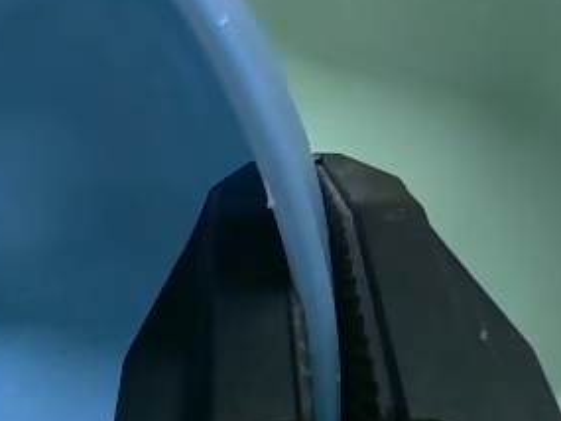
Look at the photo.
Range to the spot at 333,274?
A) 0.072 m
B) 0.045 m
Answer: A)
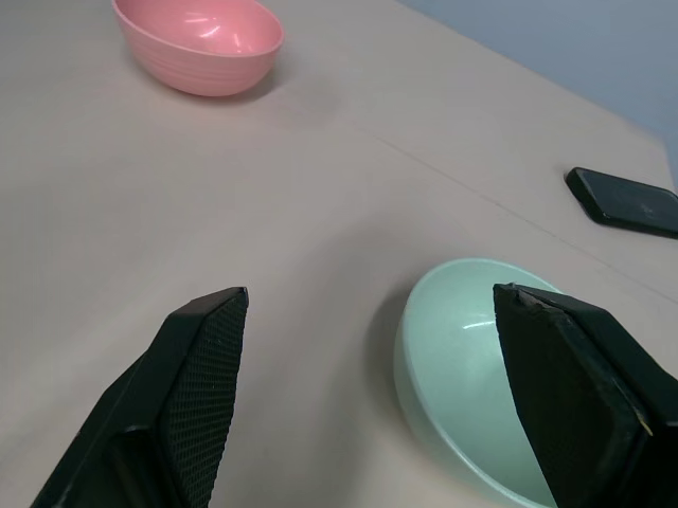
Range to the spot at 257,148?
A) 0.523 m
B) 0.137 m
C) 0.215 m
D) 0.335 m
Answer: D)
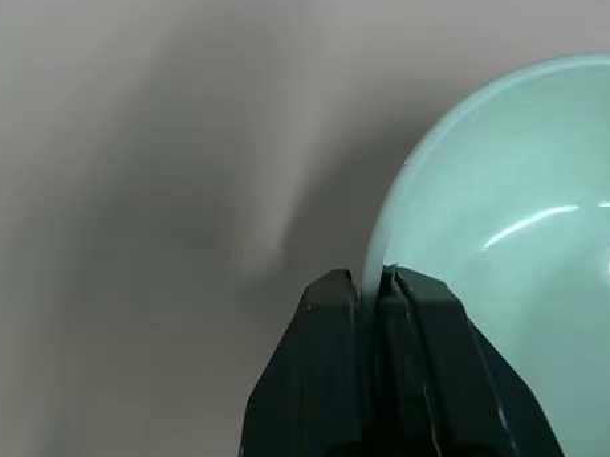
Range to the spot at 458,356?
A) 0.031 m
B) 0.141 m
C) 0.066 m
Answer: C)
